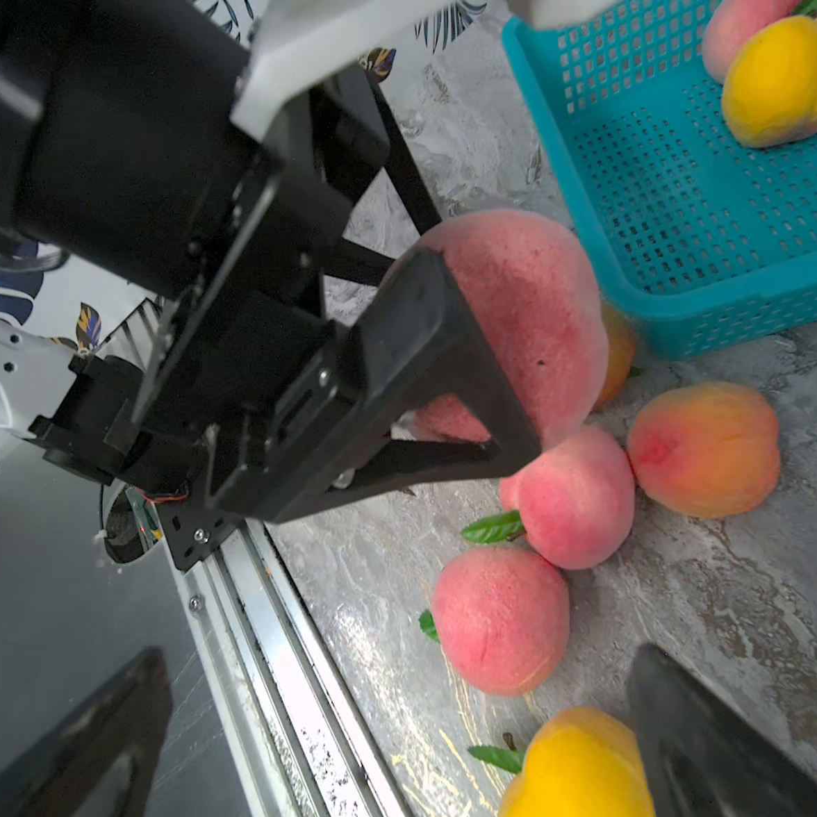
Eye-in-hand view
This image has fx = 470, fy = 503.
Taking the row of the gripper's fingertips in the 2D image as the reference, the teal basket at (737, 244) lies above it.
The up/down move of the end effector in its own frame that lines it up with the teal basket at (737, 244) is 0.035 m up.
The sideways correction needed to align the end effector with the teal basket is 0.244 m to the right.
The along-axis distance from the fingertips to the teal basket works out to 0.299 m.
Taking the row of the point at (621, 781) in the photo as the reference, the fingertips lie above it.
